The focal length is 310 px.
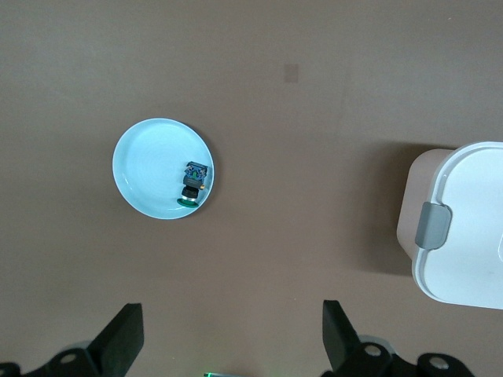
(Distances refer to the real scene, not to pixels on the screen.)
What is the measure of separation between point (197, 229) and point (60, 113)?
0.325 meters

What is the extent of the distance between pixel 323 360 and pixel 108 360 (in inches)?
25.35

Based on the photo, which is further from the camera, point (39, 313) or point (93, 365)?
point (39, 313)

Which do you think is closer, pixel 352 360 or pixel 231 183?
pixel 352 360

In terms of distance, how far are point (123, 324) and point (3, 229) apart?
65.1 centimetres

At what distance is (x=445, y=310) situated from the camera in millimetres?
609

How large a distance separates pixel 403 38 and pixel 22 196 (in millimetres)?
747

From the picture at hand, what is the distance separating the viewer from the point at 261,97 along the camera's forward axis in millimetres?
525

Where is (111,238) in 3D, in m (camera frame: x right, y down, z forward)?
(-0.282, 0.092, 0.600)

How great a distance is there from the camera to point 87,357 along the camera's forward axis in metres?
0.104

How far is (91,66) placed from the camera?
523mm

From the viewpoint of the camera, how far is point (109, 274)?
2.033 ft

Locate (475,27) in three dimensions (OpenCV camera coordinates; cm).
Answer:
(35.5, -26.5, 48.6)

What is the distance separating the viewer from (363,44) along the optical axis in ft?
1.637

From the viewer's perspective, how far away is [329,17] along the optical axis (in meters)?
0.491

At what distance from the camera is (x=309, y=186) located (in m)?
0.560

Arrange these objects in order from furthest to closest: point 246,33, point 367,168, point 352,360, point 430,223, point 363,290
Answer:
point 363,290 → point 367,168 → point 246,33 → point 430,223 → point 352,360
